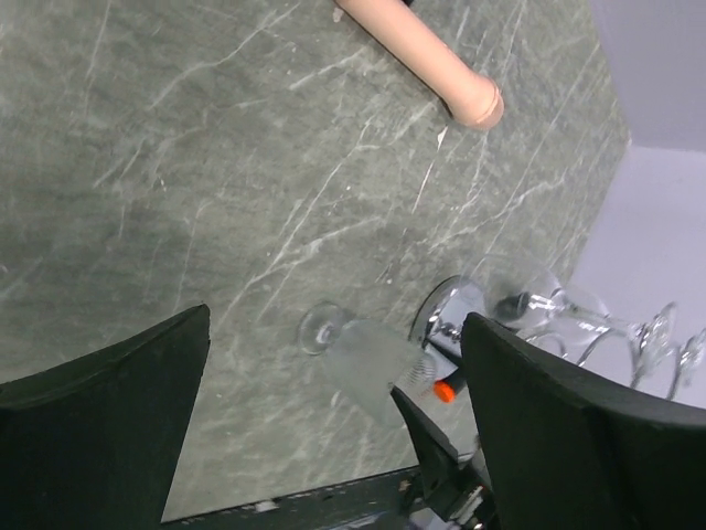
How long is a straight line from the fingertips to the wooden handle at (471, 96)?
[a] 0.65 metres
[b] 0.46 metres
[c] 0.33 metres
[d] 0.23 metres
c
